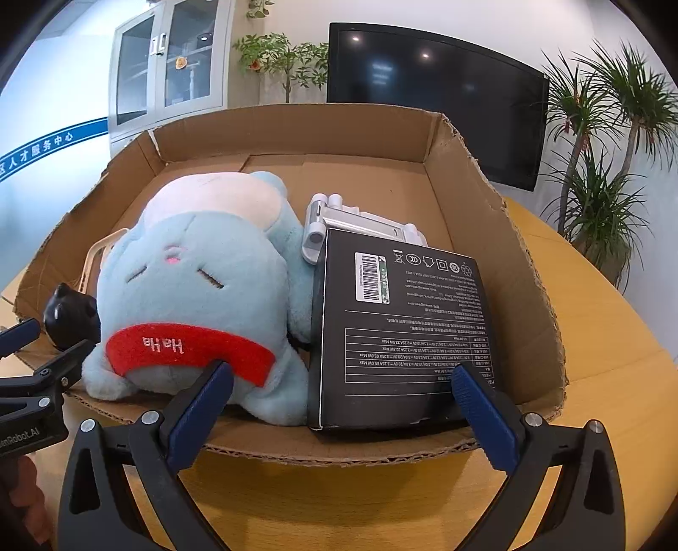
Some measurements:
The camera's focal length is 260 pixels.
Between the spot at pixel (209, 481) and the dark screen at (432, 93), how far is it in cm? Approximately 114.9 centimetres.
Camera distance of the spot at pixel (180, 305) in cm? Approximately 9.3 centimetres.
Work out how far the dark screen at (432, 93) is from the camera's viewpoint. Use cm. Approximately 76.3 centimetres.
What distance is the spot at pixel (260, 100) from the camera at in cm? Approximately 108.9 centimetres.
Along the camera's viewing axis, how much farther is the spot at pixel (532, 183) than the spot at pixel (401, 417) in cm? Approximately 82.0 centimetres.
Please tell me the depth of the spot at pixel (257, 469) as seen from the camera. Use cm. Approximately 13.5 centimetres.
